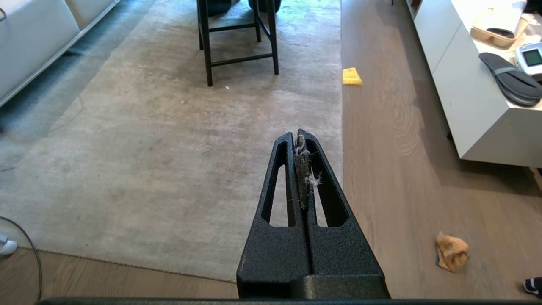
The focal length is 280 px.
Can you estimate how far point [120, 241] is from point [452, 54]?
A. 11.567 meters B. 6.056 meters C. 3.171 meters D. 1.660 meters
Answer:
D. 1.660 meters
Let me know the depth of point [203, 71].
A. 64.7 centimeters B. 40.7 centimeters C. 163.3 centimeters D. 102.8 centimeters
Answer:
C. 163.3 centimeters
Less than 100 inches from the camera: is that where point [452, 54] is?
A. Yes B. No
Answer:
A. Yes
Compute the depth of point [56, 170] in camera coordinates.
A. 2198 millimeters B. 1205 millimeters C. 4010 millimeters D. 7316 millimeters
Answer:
B. 1205 millimeters
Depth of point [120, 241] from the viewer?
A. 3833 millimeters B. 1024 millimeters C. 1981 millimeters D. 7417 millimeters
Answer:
B. 1024 millimeters
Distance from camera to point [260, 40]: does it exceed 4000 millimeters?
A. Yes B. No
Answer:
B. No
